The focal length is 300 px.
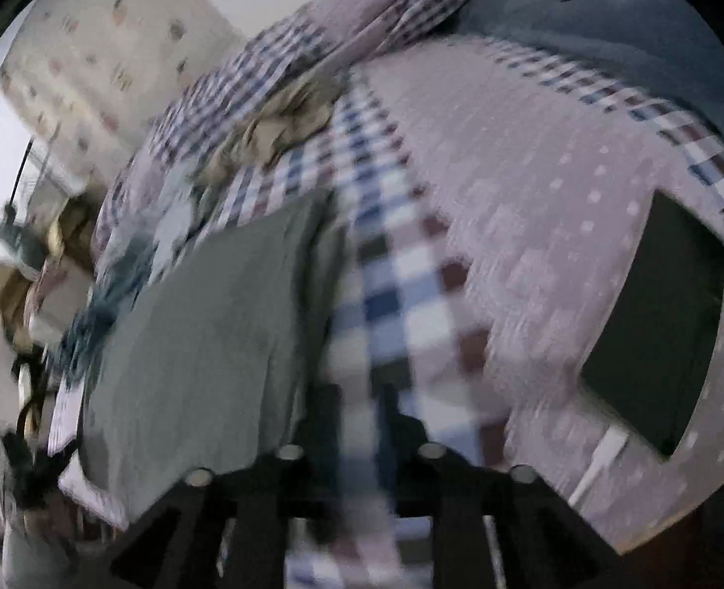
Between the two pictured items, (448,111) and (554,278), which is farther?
(448,111)

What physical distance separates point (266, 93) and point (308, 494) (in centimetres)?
89.3

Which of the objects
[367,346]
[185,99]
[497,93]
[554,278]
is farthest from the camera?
[185,99]

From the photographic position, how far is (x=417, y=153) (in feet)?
0.98

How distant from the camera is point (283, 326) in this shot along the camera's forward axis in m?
0.20

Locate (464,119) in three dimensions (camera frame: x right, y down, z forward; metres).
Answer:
(0.124, -0.213, 0.306)

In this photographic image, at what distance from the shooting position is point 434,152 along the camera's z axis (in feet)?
0.94

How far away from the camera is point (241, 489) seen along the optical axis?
6.0 cm

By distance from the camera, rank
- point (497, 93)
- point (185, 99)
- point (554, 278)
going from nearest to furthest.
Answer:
1. point (554, 278)
2. point (497, 93)
3. point (185, 99)

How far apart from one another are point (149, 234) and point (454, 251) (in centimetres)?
79.5

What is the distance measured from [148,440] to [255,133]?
47.4 cm

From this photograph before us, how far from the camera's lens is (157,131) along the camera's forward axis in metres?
0.75

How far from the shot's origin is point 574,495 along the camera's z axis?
8.8cm

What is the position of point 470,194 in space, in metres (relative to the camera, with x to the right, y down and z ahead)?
(0.079, -0.074, 0.202)

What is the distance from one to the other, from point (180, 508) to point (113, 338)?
51.3 cm

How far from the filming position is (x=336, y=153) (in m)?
0.38

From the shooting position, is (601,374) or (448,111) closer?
(601,374)

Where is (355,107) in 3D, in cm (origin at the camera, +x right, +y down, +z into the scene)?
(-0.9, -31.3, 43.6)

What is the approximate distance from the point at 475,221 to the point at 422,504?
0.17m

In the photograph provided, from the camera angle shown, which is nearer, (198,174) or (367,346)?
(367,346)

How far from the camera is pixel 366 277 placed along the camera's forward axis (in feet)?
0.67

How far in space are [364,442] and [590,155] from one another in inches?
10.19

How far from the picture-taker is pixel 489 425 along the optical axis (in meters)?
0.12
